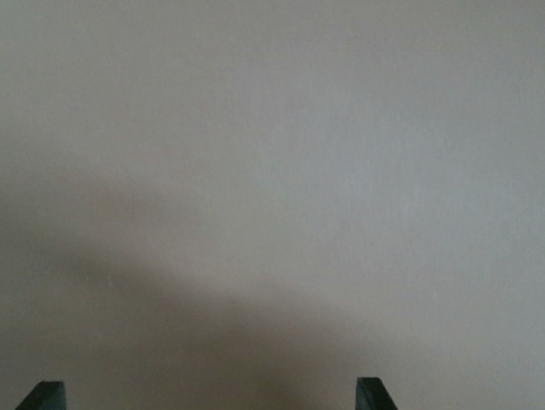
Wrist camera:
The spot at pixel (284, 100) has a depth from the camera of 0.313 m.
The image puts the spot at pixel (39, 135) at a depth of 0.292 m.
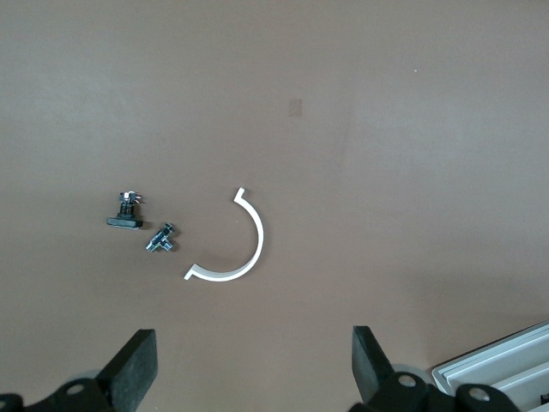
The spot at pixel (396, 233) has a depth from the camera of 0.608 m.
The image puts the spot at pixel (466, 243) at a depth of 0.611 m.
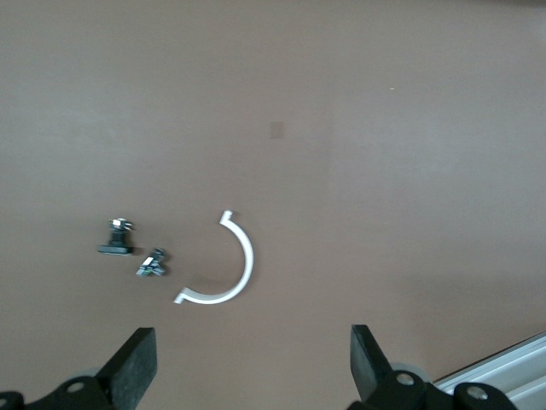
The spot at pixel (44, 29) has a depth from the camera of 0.569 m.
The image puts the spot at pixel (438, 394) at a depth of 0.105 m.
